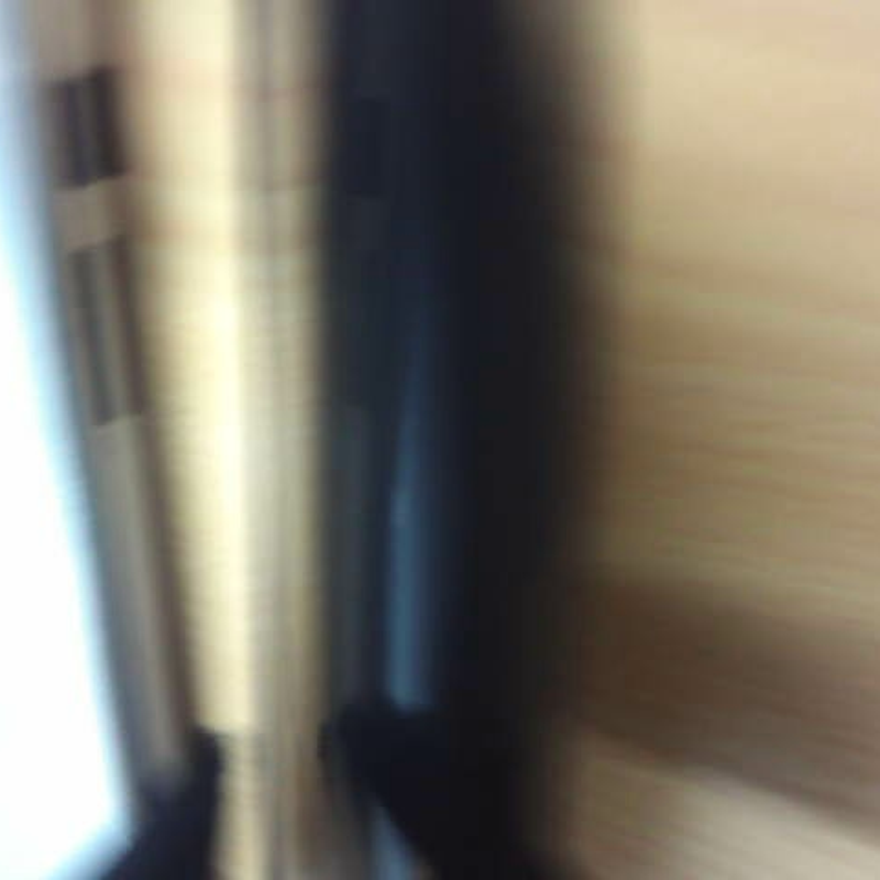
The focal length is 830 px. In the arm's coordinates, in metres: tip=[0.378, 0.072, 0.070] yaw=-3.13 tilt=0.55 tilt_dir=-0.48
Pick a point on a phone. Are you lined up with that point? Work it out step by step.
Phone: pixel (450, 420)
Going straight down, the gripper lands at: (471, 639)
Error right in the picture ≈ -0.004 m
Error up in the picture ≈ 0.033 m
Picture right, in the arm's axes = (cos(yaw), sin(yaw)) = (cos(-3.13), sin(-3.13)) = (-1.000, -0.012)
Picture up, in the arm's axes = (-sin(yaw), cos(yaw)) = (0.012, -1.000)
Move = error right * picture right + error up * picture up = -0.004 * (-1.000, -0.012) + 0.033 * (0.012, -1.000) = (0.004, -0.033) m
New position = tip + move = (0.378, 0.072) + (0.004, -0.033) = (0.382, 0.039) m
Distance to move = sqrt(0.004^2 + (-0.033)^2) = 0.033 m
Lined up (within 0.02 m)? 0.033 >= 0.02, so no
